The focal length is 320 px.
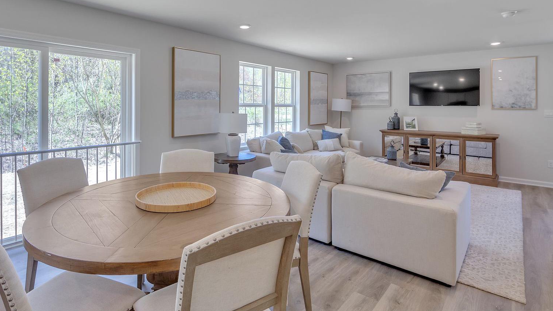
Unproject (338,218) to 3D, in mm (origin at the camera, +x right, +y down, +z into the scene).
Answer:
(530, 536, 2815)

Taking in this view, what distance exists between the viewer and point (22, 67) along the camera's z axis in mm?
2761

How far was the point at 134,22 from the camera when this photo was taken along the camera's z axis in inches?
138

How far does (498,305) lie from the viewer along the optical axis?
2134 millimetres

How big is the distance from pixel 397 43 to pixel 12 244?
5.45m

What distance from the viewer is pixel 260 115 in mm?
5600

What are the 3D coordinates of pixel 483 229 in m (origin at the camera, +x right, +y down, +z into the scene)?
(2.11, 0.75, 3.42)

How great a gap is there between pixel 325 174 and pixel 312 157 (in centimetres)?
21

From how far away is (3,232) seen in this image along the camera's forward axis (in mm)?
2764

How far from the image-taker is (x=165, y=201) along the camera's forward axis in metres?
1.75

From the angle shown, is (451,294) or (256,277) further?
(451,294)

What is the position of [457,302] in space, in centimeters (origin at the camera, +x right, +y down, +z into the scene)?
(117, 95, 217)

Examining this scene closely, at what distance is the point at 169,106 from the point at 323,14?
2132 mm

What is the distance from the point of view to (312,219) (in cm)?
310

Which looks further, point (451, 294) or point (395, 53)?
point (395, 53)

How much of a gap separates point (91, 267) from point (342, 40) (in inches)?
178

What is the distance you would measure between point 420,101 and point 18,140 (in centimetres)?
623

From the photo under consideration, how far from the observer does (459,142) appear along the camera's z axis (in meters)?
5.59

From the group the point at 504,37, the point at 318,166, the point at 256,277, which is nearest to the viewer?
the point at 256,277

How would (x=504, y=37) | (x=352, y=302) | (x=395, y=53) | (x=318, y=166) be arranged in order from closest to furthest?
(x=352, y=302) < (x=318, y=166) < (x=504, y=37) < (x=395, y=53)

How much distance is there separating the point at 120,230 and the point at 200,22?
3083 millimetres

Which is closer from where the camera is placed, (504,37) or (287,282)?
(287,282)

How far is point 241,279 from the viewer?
3.43 ft
